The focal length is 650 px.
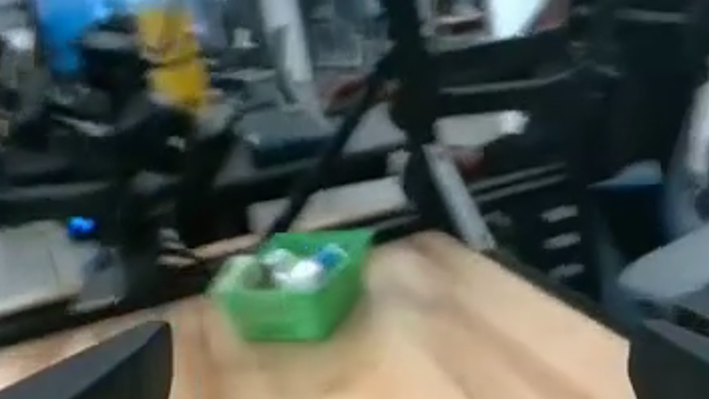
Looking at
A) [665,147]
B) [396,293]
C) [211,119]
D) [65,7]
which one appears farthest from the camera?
[665,147]

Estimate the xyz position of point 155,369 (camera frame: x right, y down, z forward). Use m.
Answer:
(-0.030, 0.026, 0.098)

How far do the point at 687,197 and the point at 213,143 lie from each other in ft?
2.955

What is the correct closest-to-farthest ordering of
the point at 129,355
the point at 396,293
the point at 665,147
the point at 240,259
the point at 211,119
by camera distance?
the point at 129,355 < the point at 240,259 < the point at 396,293 < the point at 211,119 < the point at 665,147

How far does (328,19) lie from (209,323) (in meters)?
4.057

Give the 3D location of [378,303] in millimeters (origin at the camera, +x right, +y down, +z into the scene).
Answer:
(23, 104, 642)

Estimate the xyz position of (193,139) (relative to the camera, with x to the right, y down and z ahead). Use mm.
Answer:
(-149, -55, 602)

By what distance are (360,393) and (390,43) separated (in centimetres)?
42.6

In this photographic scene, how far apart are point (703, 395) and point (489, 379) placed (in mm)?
411

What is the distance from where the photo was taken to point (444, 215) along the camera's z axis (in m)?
0.804

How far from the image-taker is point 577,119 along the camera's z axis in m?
0.864

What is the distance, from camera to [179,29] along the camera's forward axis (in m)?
1.045

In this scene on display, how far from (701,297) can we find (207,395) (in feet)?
1.248

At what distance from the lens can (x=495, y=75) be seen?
851mm

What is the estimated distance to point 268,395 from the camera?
51.5 cm

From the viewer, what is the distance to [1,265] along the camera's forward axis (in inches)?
152.24

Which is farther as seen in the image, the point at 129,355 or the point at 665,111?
the point at 665,111

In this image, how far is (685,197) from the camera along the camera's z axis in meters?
1.253

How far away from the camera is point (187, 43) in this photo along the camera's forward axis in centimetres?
105.0

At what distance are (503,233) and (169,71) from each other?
572 millimetres

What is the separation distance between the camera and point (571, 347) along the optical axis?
50.2 centimetres

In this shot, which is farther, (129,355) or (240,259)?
(240,259)
